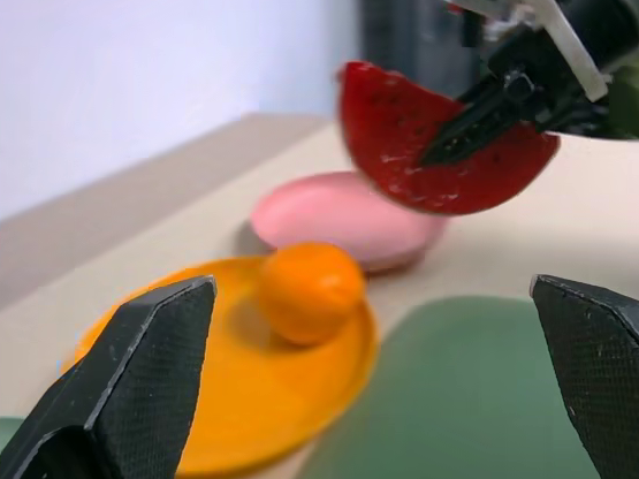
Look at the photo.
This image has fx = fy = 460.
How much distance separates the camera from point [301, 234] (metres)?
Close to 0.435 m.
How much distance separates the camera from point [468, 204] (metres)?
Close to 0.290 m.
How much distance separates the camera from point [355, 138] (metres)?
Close to 0.280 m.
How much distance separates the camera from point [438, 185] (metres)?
Close to 0.287 m.
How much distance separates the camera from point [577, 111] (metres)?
Close to 0.244 m.
